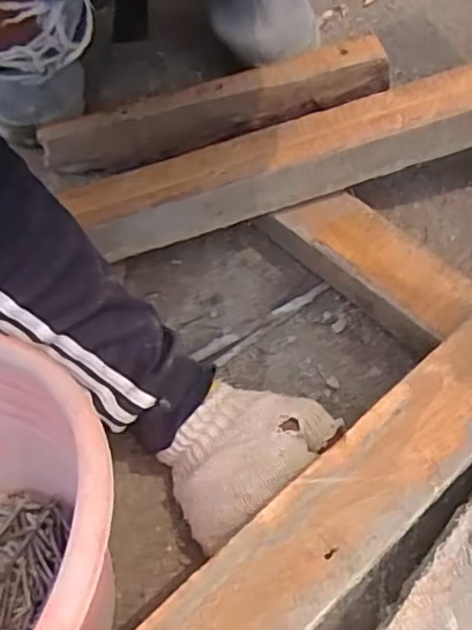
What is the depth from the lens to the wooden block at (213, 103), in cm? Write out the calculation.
Edge pixels: (44, 160), (387, 61)
True size across the line of sight ≈ 33.0 cm
Size in the image = √((387 − 44)² + (160 − 61)²) = 357 px
Focal length ≈ 650 px
Distance from the camera = focal length × true size / size in the image = 650 × 33.0 / 357 = 60.1 cm
